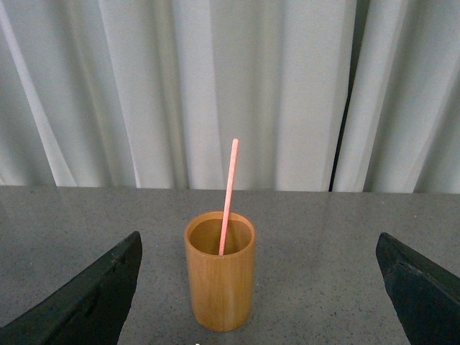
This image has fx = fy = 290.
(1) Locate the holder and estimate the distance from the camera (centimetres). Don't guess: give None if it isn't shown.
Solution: (221, 276), 31 centimeters
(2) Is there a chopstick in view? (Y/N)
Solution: Y
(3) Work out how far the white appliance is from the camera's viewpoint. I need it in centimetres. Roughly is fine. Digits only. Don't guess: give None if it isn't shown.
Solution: None
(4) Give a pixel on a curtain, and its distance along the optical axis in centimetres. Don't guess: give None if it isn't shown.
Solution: (216, 86), 52 centimeters
